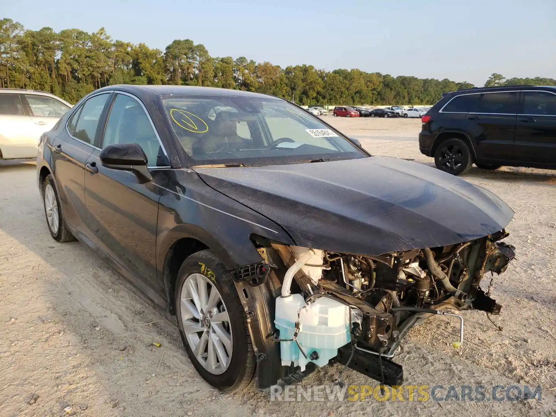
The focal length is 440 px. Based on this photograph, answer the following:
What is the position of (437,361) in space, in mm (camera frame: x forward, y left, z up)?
(2711, -984, -943)

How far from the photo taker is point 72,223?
4242 mm

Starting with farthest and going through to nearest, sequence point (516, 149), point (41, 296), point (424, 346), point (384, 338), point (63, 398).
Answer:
point (516, 149) > point (41, 296) > point (424, 346) > point (63, 398) > point (384, 338)

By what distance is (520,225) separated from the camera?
555 cm

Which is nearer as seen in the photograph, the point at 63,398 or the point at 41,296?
the point at 63,398

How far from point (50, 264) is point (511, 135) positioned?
8115 millimetres

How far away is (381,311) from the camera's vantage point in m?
2.07

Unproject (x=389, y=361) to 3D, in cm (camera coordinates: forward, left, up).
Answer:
(207, -52, -72)

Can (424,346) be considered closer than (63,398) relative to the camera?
No

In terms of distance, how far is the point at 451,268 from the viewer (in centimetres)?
263

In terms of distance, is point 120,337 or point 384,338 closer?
point 384,338

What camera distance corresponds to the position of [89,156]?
3670 millimetres

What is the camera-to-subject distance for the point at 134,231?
2986 millimetres

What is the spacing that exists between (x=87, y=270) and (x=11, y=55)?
239ft

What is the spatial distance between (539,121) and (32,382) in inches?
345

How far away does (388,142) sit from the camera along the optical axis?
57.1ft

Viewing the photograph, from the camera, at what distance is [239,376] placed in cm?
222

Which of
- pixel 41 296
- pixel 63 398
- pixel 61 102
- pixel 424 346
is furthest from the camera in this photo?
pixel 61 102

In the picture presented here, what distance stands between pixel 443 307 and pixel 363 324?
724 millimetres

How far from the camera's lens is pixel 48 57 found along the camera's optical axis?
71.1 m

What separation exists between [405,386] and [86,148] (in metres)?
3.13

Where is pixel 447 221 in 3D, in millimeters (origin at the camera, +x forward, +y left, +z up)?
(2191, -847, -65)

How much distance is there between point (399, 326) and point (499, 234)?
944mm
